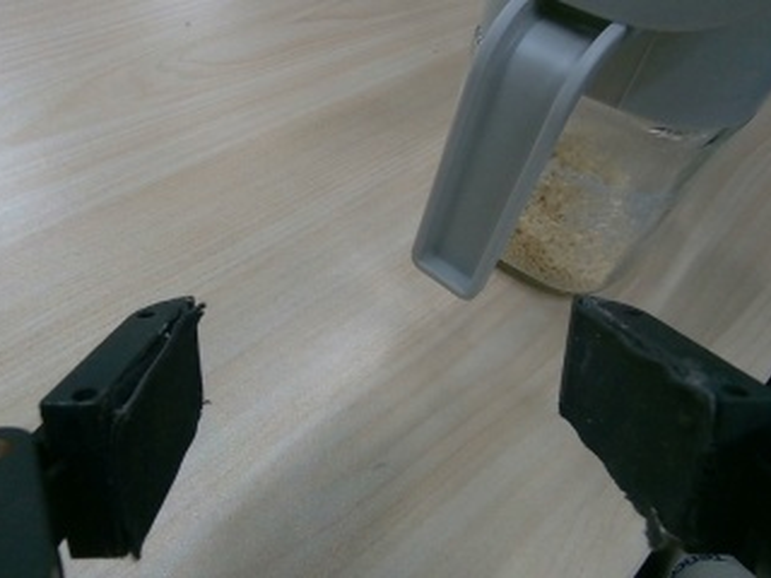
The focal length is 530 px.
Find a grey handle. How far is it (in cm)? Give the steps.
Pixel: (538, 59)
Edges: (457, 113), (545, 163)
Size in pixels = √((545 − 457)² + (163 − 113)²) = 101 px
Actual size ≈ 2.2 cm
Depth = focal length × actual size / size in pixels = 530 × 2.2 / 101 = 11.5 cm
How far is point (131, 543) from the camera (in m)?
0.068
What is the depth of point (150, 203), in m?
0.185
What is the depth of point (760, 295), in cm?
18.5
